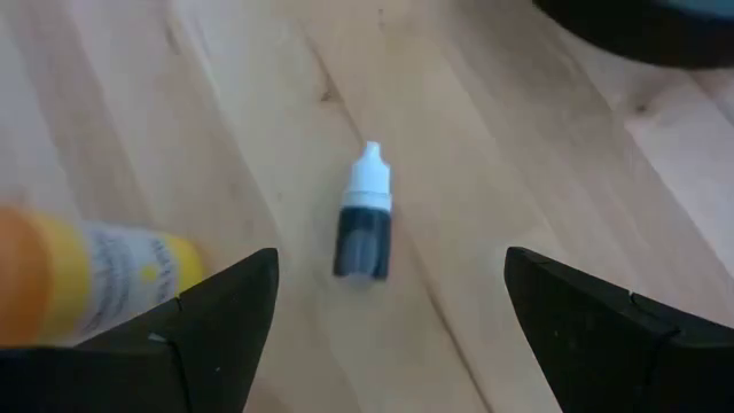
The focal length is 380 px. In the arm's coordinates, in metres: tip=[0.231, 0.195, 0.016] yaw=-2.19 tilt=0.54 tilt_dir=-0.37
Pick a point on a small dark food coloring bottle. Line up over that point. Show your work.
Small dark food coloring bottle: at (362, 234)
Where the gripper would land: (405, 266)
Offset right in the picture ≈ -0.013 m
Offset up in the picture ≈ 0.010 m
Picture right, in the arm's axes = (cos(yaw), sin(yaw)) = (cos(-2.19), sin(-2.19)) = (-0.580, -0.814)
Picture up, in the arm's axes = (-sin(yaw), cos(yaw)) = (0.814, -0.580)
Move = offset right × picture right + offset up × picture up = -0.013 × (-0.580, -0.814) + 0.010 × (0.814, -0.580) = (0.016, 0.005) m
Target = tip + move = (0.231, 0.195) + (0.016, 0.005) = (0.247, 0.200) m
Distance to move = √(0.016² + 0.005²) = 0.017 m
Lined up before the move (within 0.02 m)? 0.017 < 0.02, so yes
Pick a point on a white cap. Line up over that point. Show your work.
White cap: at (368, 189)
Where the gripper would land: (405, 266)
Offset right in the picture ≈ -0.012 m
Offset up in the picture ≈ 0.025 m
Picture right, in the arm's axes = (cos(yaw), sin(yaw)) = (cos(-2.19), sin(-2.19)) = (-0.580, -0.814)
Picture up, in the arm's axes = (-sin(yaw), cos(yaw)) = (0.814, -0.580)
Move = offset right × picture right + offset up × picture up = -0.012 × (-0.580, -0.814) + 0.025 × (0.814, -0.580) = (0.027, -0.005) m
Target = tip + move = (0.231, 0.195) + (0.027, -0.005) = (0.258, 0.190) m
Distance to move = √(0.027² + (-0.005)²) = 0.027 m
Lined up before the move (within 0.02 m)? 0.027 ≥ 0.02, so no
